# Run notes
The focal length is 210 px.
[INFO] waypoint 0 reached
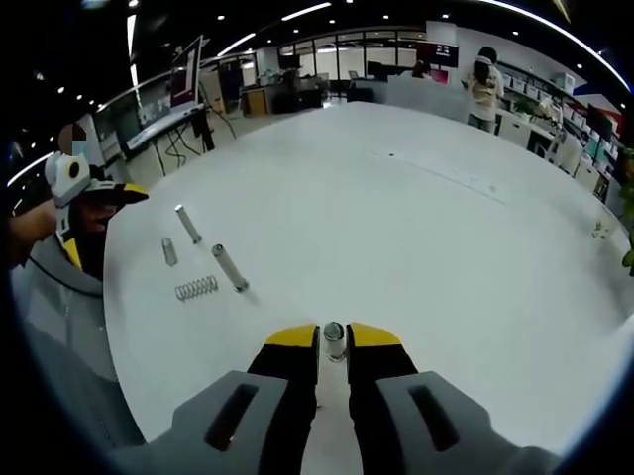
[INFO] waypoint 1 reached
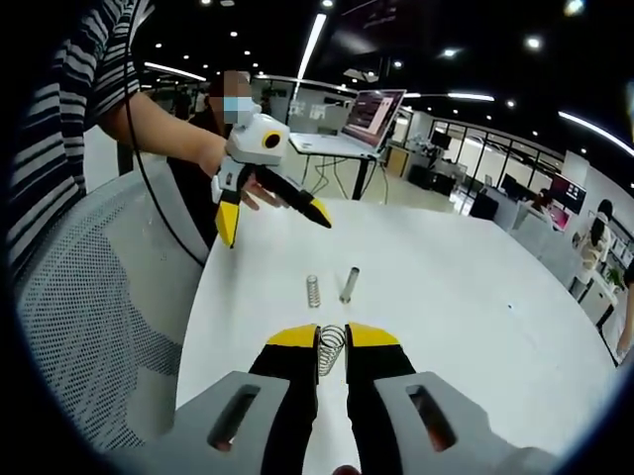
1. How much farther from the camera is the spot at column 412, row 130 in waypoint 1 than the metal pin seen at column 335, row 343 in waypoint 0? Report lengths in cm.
505.1 cm
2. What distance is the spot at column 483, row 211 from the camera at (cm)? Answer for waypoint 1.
roughly 356.4 cm
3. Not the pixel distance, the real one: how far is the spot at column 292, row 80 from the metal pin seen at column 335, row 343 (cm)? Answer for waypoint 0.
roughly 528.5 cm
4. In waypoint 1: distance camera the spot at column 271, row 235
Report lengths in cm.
roughly 40.6 cm
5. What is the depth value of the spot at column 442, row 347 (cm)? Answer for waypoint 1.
roughly 23.2 cm
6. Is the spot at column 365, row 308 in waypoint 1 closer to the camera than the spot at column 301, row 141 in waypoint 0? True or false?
true
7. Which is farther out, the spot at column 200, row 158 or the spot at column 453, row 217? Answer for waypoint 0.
the spot at column 200, row 158
